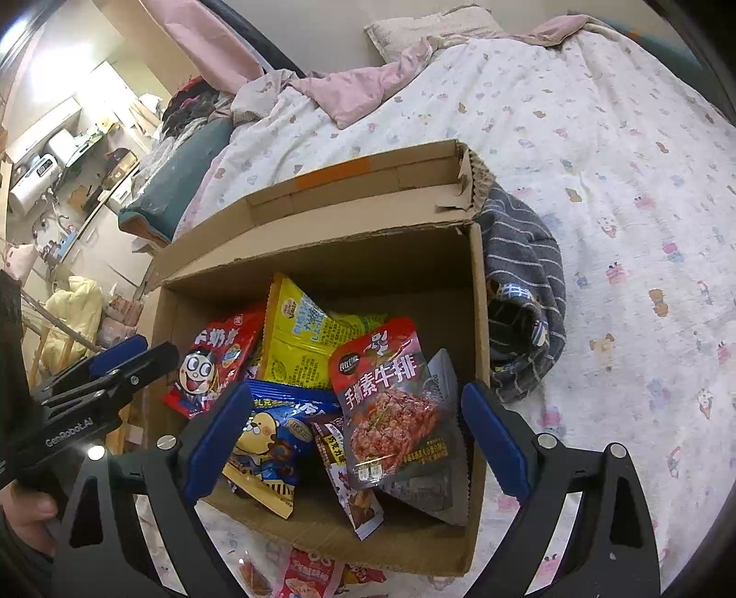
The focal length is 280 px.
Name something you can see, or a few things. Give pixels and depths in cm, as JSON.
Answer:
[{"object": "red vegetarian steak packet", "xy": [386, 405], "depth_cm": 15.0}, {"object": "brown packet", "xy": [358, 503], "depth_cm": 13.8}, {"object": "grey packet", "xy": [444, 382], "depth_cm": 15.9}, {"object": "potato cartoon", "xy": [269, 441], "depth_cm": 15.8}, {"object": "grey striped garment", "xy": [524, 285], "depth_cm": 17.7}]

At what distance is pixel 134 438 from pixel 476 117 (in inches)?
73.12

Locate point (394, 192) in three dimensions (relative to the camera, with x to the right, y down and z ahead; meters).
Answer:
(0.042, -0.126, 0.295)

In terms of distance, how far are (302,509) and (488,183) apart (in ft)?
0.766

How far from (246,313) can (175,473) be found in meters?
0.202

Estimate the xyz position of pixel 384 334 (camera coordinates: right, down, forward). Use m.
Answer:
(0.018, 0.017, 0.176)

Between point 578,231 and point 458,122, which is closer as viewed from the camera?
point 578,231

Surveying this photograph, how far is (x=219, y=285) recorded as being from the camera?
0.228 metres

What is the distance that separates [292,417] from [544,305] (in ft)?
0.615

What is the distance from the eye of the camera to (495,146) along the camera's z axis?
316mm

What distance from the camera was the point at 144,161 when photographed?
2.171 feet

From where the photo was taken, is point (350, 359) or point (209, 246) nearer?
point (350, 359)

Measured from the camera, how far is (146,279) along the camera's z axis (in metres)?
2.052

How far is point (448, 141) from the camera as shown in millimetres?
248

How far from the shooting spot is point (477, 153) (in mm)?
324

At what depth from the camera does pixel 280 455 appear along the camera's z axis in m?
0.161

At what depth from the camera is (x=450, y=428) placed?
13.3 centimetres

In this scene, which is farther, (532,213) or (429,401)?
(532,213)
